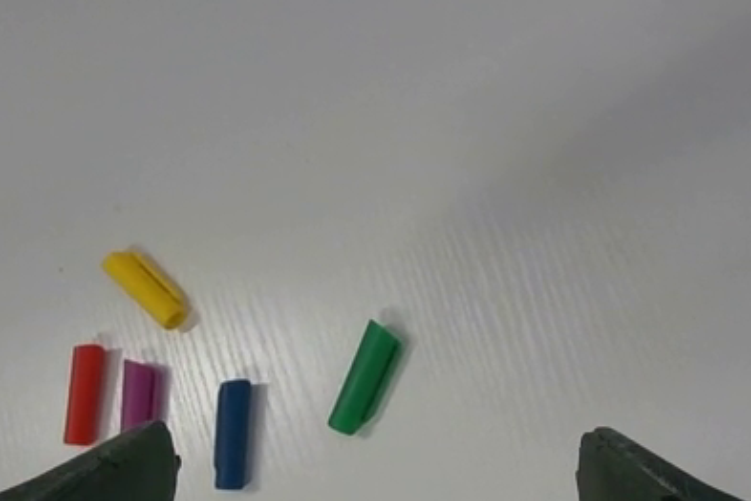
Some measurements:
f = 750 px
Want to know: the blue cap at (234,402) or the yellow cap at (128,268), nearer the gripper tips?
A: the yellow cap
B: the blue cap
B

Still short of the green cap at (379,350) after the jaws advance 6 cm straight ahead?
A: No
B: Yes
B

